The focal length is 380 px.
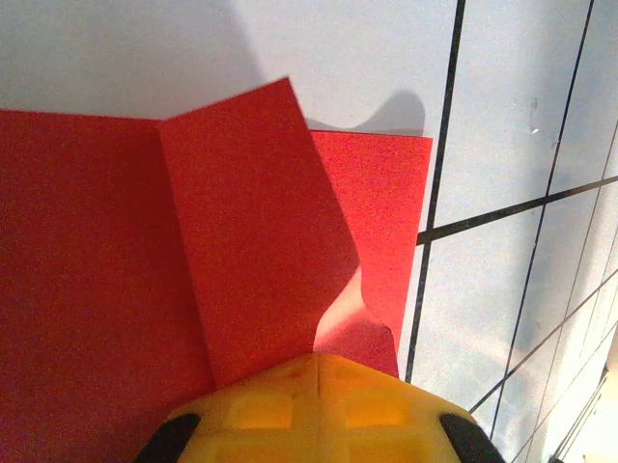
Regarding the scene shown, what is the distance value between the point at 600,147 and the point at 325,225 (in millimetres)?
218

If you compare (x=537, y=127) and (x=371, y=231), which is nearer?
(x=371, y=231)

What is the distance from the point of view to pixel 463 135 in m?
0.113

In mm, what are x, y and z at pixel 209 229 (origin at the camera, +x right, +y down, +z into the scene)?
(-17, -1, 66)

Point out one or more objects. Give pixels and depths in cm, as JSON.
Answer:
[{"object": "paper", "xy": [252, 242], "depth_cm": 7.3}]

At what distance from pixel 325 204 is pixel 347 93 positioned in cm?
2.3

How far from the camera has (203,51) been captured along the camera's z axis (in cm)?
5.7

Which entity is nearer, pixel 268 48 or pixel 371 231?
pixel 268 48

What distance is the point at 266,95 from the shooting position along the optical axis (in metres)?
0.066

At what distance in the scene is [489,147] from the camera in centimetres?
12.6

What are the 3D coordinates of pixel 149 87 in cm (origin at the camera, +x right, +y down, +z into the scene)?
(-2.2, -2.1, 5.3)

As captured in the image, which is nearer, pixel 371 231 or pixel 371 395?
pixel 371 395

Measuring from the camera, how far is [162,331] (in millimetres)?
66

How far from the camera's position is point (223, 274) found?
71 millimetres

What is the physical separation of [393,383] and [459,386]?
0.109 metres

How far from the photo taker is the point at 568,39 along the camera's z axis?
14.7cm

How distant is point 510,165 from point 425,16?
7.6 centimetres

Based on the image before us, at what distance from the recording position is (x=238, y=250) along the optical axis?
71mm
